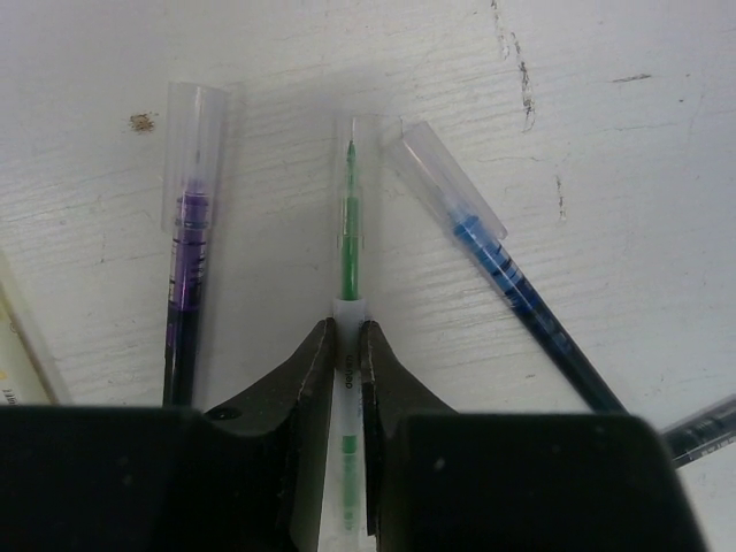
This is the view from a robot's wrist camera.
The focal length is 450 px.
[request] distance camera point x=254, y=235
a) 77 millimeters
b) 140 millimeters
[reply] b)
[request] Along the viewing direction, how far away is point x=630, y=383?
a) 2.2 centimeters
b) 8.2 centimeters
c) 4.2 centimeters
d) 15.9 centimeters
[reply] d)
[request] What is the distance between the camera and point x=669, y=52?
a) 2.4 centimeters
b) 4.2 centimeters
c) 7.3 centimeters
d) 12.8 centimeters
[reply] d)
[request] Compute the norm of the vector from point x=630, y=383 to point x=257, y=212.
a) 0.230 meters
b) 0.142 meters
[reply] b)
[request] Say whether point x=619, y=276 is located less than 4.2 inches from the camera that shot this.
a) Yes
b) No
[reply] b)
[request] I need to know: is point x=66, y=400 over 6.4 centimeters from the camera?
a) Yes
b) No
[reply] a)
